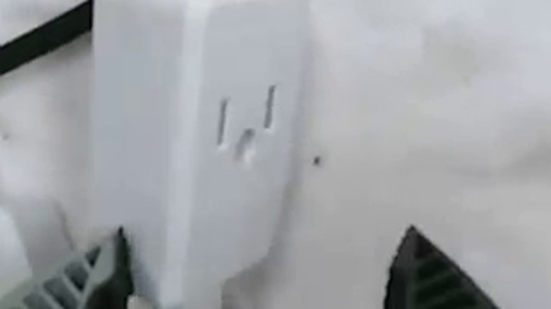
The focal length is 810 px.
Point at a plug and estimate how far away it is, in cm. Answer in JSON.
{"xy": [199, 41], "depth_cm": 10.5}
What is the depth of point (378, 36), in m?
0.134
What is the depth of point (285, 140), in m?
0.125
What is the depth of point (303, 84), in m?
0.137
